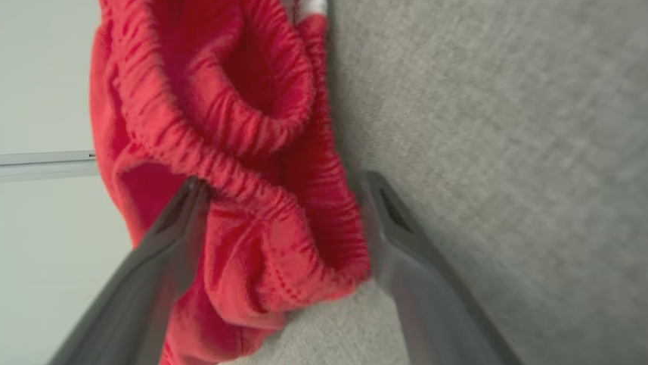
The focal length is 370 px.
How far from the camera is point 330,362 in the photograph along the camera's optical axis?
12.4cm

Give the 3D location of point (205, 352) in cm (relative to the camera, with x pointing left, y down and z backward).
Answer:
(4.4, 6.3, -13.8)

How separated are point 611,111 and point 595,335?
1.29 inches

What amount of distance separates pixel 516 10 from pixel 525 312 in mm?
50

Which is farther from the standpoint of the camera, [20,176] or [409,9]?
[20,176]

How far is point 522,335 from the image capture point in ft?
0.236

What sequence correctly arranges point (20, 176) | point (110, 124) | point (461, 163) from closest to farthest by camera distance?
point (461, 163) < point (110, 124) < point (20, 176)

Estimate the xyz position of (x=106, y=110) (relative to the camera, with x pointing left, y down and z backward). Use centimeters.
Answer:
(6.4, -2.1, -10.2)

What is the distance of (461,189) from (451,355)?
0.029m

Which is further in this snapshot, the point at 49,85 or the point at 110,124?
the point at 49,85

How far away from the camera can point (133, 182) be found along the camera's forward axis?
0.353ft

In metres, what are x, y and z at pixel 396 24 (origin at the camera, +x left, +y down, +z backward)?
(-0.016, -0.034, -0.082)

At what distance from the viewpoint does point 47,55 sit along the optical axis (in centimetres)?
52.6

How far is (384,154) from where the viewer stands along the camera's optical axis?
95mm

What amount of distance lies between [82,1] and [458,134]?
0.623 meters

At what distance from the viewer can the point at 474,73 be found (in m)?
0.069

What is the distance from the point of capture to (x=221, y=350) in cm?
13.9

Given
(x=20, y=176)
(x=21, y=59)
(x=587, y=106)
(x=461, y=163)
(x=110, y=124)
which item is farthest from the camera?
(x=20, y=176)

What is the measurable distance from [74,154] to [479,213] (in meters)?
0.807

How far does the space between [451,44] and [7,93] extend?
73.2cm

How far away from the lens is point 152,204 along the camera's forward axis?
11.1cm

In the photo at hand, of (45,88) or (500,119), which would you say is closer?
(500,119)

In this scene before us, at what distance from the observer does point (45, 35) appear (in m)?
0.503
